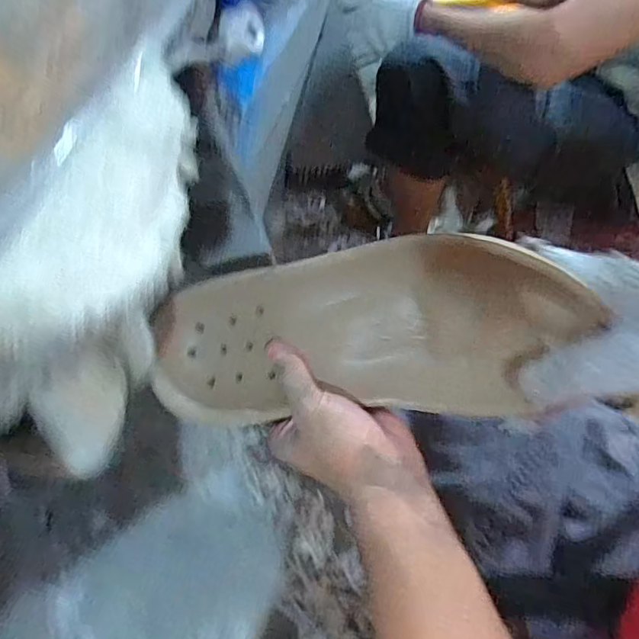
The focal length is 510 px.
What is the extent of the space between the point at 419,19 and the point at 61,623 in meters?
0.829

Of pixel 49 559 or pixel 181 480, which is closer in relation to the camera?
pixel 49 559

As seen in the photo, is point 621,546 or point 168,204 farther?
point 621,546

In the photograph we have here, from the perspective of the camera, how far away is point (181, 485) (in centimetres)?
62.8

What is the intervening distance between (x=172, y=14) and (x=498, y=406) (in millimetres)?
301

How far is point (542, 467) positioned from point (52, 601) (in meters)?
0.490

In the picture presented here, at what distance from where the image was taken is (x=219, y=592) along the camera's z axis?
22.17 inches

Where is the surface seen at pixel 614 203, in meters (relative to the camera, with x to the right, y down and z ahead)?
(0.484, -0.190, 0.841)

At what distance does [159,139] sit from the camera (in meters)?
0.229

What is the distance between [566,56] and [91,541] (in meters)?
0.827

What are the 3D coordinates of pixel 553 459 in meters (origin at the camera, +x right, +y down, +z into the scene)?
(0.195, 0.116, 0.426)

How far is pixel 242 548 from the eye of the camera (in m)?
0.595

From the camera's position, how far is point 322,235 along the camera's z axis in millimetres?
1417

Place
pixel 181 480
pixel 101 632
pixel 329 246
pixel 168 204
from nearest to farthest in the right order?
pixel 168 204 → pixel 101 632 → pixel 181 480 → pixel 329 246

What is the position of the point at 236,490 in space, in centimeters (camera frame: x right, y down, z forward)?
(-10.3, 21.1, 63.0)

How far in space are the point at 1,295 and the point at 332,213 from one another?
1.269 metres

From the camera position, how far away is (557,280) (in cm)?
27.8

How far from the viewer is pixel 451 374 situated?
0.344 meters

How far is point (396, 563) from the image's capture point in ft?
0.924

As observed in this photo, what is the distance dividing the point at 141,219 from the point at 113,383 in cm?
11.3

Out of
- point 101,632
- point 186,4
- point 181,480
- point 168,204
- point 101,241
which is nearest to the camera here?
point 101,241

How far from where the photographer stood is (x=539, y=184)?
2.739ft

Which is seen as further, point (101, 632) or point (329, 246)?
point (329, 246)
